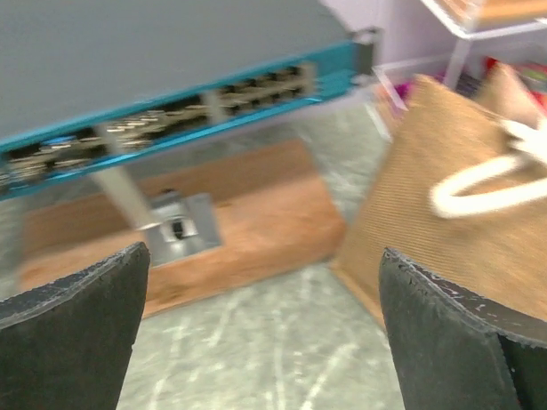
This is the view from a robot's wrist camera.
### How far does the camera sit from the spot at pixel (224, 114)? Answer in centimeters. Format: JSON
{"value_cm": 25.8}

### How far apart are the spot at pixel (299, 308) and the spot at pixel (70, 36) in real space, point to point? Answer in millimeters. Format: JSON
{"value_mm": 368}

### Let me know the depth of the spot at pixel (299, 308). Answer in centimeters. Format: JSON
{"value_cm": 47.8}

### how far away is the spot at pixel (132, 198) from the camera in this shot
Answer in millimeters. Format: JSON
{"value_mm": 448}

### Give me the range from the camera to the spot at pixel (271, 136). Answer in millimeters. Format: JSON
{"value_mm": 667}

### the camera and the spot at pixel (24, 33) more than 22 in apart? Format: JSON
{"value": false}

